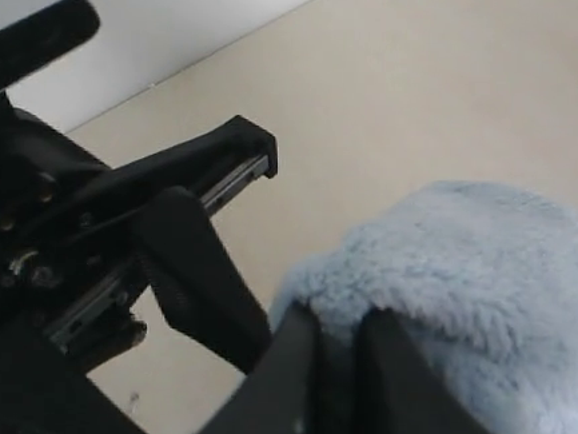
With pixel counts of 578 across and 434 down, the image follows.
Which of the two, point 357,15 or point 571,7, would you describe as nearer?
point 571,7

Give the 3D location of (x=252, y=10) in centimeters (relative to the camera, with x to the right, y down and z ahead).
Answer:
(-5.0, -28.7, 90.4)

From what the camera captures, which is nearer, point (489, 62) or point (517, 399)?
point (517, 399)

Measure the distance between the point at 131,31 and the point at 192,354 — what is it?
0.458 metres

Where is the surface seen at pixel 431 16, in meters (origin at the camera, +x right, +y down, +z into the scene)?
(0.179, -0.251, 0.802)

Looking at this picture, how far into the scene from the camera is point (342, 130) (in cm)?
71.2

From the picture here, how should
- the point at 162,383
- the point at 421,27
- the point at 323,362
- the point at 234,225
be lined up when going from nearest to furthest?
the point at 323,362
the point at 162,383
the point at 234,225
the point at 421,27

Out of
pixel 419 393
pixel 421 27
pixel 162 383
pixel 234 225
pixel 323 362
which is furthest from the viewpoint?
pixel 421 27

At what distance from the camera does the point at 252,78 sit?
0.851 metres

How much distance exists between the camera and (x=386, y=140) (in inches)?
26.57

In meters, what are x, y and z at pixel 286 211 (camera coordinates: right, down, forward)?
(-0.003, -0.005, 0.657)

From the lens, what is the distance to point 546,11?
28.69 inches

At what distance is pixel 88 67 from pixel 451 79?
1.508 ft

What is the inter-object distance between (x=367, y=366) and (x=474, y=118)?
1.955 feet

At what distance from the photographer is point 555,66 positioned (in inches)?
25.99

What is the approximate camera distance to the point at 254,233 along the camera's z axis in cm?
65.3

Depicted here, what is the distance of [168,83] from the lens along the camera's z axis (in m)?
0.916

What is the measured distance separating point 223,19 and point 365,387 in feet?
2.810

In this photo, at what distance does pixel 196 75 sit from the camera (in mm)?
906

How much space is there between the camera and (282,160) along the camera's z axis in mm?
712

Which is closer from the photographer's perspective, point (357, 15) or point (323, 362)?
point (323, 362)

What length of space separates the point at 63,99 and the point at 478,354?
2.751ft

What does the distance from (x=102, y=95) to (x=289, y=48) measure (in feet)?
0.836
